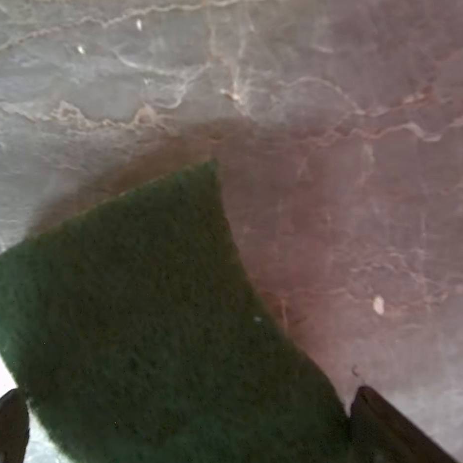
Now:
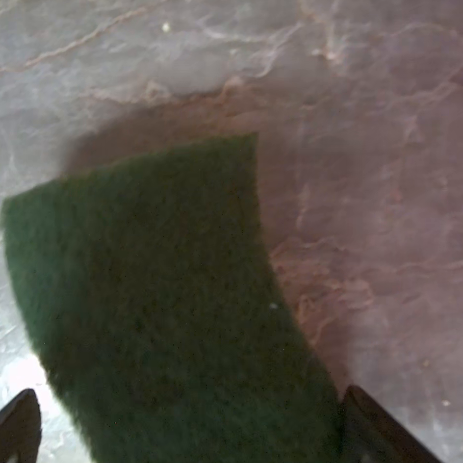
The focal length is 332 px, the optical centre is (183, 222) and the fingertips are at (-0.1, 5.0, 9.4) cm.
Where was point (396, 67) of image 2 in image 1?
[291, 113]
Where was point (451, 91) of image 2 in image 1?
[335, 139]
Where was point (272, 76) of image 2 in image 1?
[182, 109]
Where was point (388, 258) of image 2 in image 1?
[281, 284]
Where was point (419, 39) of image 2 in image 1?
[310, 91]
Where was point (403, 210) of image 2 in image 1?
[295, 241]
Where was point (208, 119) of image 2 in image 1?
[120, 144]
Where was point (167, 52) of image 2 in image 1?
[81, 74]
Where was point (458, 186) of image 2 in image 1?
[339, 222]
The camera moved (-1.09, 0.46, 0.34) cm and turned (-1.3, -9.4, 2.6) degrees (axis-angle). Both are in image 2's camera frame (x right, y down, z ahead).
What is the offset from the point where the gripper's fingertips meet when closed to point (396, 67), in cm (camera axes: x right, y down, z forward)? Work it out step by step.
In image 1: (291, 113)
Lens distortion: small
Without the rotation = (291, 113) rotated by (1.3, 9.4, -2.6) degrees = (351, 90)
Disparity in x = 351 − 396 = -45 px
Pixels from centre = 351 − 183 = 168 px
Depth = (focal length × move right − pixels from centre × move ahead) / disparity = (332 × (-1.09) − 168 × 0.34) / (-45) = (-361.88 − 57.12) / (-45) = -419 / (-45) = 9.3 cm
Right of the camera ≈ 6.0 cm
Down from the camera ≈ -4.1 cm
Offset = (right, down, depth) − fingertips = (6.0, -4.1, 9.3) − (-0.1, 5.0, 9.4) = (6.1, -9.1, -0.1) cm
Would the fingertips close on that exact spot? no
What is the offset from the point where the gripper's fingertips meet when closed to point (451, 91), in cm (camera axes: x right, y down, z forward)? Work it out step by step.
In image 1: (335, 139)
Lens distortion: small
Without the rotation = (335, 139) rotated by (1.3, 9.4, -2.6) degrees = (404, 114)
Disparity in x = 404 − 451 = -47 px
Pixels from centre = 404 − 183 = 221 px
Depth = (focal length × move right − pixels from centre × move ahead) / disparity = (332 × (-1.09) − 221 × 0.34) / (-47) = (-361.88 − 75.14) / (-47) = -437.02 / (-47) = 9.3 cm
Right of the camera ≈ 7.5 cm
Down from the camera ≈ -3.4 cm
Offset = (right, down, depth) − fingertips = (7.5, -3.4, 9.3) − (-0.1, 5.0, 9.4) = (7.6, -8.4, -0.1) cm
Would the fingertips close on that exact spot? no
